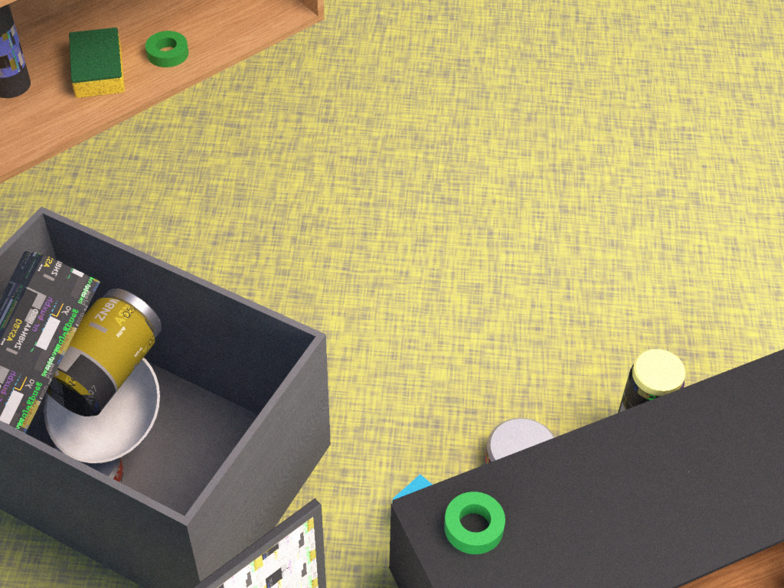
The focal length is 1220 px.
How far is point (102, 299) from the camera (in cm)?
136.4
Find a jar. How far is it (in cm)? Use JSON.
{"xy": [104, 352], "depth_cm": 132.2}
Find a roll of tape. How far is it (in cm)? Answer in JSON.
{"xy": [480, 507], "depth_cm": 124.2}
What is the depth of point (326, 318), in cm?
159.2
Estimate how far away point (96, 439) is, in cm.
142.5
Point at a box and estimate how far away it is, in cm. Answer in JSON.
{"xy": [37, 331], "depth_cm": 125.3}
